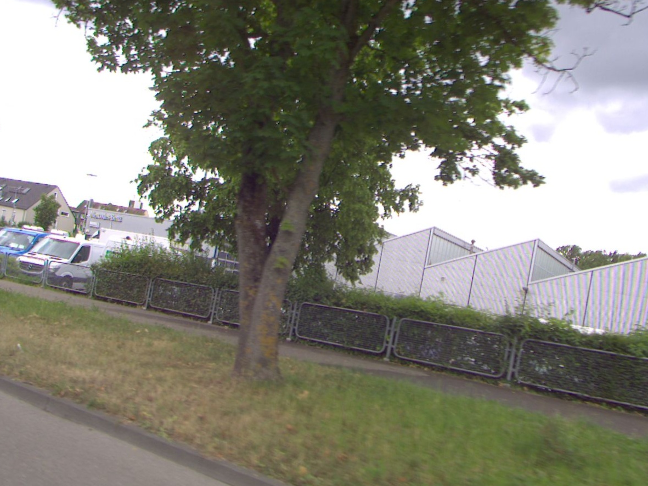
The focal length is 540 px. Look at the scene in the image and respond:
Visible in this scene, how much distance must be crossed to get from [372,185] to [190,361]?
30.8 feet

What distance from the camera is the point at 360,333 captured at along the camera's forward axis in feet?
38.2

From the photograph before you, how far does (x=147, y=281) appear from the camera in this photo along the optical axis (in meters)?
15.4

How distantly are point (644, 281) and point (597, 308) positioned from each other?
141 inches

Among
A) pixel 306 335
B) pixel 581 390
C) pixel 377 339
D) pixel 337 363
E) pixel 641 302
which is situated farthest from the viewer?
pixel 641 302

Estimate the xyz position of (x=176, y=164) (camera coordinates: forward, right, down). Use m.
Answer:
(14.28, -3.80, -1.94)

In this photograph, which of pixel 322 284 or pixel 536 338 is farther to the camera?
pixel 322 284

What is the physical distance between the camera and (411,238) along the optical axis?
48666mm

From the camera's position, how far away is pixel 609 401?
8837 mm

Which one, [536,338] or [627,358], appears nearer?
[627,358]

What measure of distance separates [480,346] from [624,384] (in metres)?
2.48

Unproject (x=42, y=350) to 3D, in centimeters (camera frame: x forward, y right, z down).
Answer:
(689, -357, 132)

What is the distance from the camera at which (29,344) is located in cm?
714

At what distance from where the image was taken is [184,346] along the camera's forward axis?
822 centimetres

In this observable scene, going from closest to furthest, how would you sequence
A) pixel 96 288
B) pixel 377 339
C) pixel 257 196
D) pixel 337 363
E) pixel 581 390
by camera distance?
pixel 257 196, pixel 337 363, pixel 581 390, pixel 377 339, pixel 96 288

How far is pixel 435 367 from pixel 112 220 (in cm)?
5320

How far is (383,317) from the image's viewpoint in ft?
37.2

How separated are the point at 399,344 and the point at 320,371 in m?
4.51

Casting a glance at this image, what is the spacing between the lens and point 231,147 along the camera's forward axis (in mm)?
6583

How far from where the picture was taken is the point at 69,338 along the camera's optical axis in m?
7.97

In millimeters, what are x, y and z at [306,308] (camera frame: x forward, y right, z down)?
(12446, -390, 1448)

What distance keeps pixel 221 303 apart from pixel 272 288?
8092mm

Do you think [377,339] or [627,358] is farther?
[377,339]
